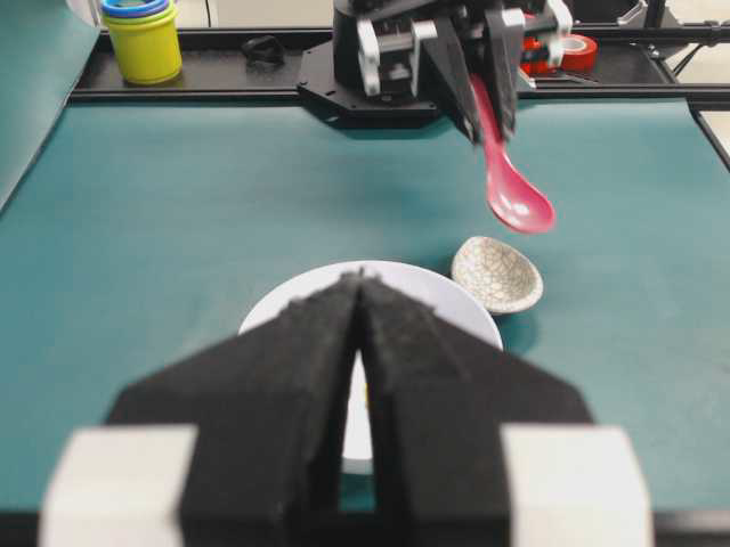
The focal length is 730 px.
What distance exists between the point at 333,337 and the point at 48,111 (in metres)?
0.717

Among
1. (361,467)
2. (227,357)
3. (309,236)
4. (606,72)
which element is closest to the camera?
(227,357)

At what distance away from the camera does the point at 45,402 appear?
45.7 cm

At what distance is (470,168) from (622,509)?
62.0cm

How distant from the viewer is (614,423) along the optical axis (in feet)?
1.427

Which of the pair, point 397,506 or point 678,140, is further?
point 678,140

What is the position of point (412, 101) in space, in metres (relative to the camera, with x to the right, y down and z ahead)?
(0.059, -0.164, 0.714)

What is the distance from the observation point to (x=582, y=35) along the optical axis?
865 millimetres

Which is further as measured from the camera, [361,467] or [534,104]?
[534,104]

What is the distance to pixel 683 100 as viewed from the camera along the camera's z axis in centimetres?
75.0

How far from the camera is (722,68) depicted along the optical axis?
0.843 m

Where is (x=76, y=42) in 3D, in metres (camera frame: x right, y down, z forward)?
(-0.312, -0.256, 0.819)

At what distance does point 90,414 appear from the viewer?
45.0 cm

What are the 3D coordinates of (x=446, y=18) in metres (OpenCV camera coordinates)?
(0.057, -0.151, 0.439)

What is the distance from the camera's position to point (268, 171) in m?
0.660

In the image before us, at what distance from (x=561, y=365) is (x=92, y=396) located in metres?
0.303

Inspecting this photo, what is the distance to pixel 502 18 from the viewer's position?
434mm

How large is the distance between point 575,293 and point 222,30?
566 millimetres

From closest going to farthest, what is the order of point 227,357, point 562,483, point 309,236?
point 562,483 → point 227,357 → point 309,236

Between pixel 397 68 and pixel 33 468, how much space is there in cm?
33.0

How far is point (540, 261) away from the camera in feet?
1.823

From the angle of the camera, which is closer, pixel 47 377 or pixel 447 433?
pixel 447 433

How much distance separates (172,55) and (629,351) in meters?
0.574
